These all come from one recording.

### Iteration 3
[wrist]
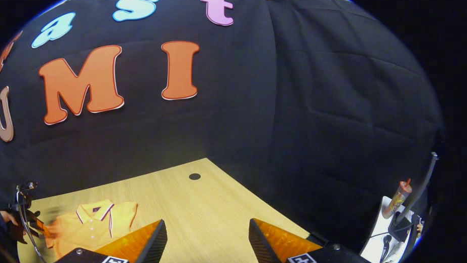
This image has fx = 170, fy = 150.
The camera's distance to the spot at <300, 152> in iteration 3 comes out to 32.2 inches.

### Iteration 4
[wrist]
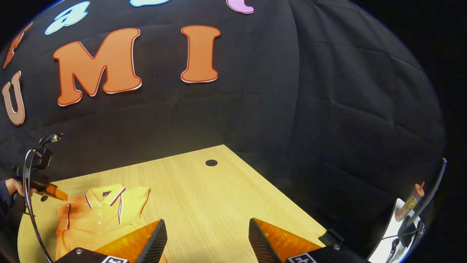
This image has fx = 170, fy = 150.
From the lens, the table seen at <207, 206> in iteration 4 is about 17.2 inches away.
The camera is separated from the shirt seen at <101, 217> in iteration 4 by 12.0 inches.

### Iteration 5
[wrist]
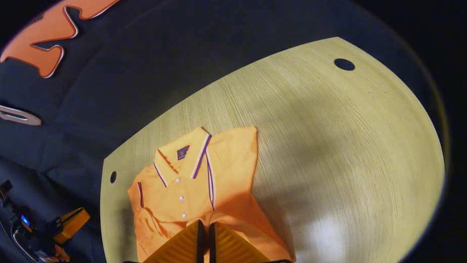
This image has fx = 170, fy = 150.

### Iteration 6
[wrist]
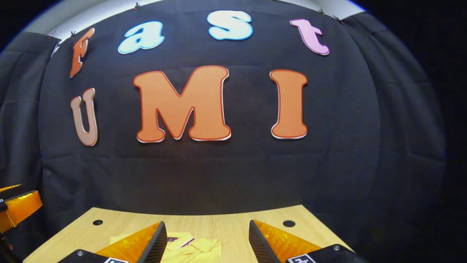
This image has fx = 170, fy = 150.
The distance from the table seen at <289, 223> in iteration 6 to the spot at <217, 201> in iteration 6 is 12.6 inches.
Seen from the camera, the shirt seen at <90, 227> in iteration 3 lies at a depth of 11.1 inches.
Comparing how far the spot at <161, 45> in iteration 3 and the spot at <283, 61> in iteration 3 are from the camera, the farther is the spot at <283, 61> in iteration 3.
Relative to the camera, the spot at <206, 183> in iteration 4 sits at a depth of 21.8 inches.
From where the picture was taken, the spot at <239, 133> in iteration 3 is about 34.7 inches away.
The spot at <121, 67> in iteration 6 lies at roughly 19.1 inches from the camera.
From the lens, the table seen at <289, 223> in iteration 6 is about 20.4 inches away.
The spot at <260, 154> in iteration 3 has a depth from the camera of 38.0 inches.
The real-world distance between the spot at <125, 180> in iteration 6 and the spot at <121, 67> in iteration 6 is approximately 21.3 inches.
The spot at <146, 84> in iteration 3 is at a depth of 20.7 inches.
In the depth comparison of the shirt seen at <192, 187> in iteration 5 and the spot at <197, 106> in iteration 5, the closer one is the shirt seen at <192, 187> in iteration 5.
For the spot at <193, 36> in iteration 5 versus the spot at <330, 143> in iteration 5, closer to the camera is the spot at <330, 143> in iteration 5.
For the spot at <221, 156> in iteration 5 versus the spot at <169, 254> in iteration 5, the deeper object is the spot at <221, 156> in iteration 5.
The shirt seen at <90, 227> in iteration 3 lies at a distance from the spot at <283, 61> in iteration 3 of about 45.2 inches.
